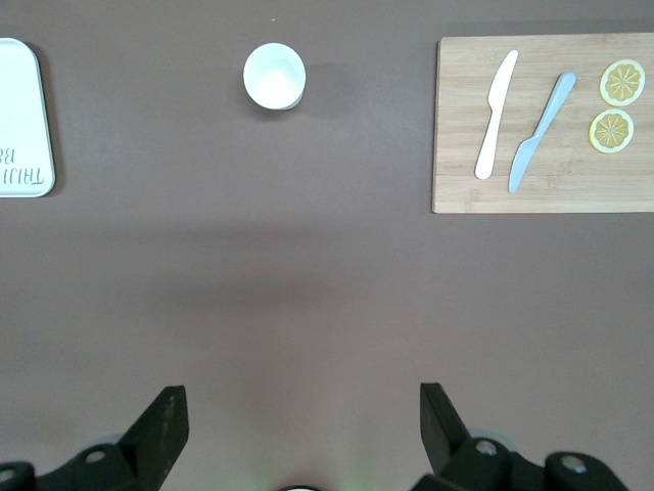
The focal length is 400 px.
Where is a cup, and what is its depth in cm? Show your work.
Pixel: (273, 72)
Edges: (274, 43), (274, 108)
Apparent span = 108 - 43 = 65 px
Physical span ≈ 7.4 cm
Distance from the camera = focal length * physical span / apparent span = 400 * 7.4 / 65 = 45.5 cm
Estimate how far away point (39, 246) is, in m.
0.613
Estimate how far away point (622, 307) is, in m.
0.599
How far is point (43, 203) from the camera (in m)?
0.600
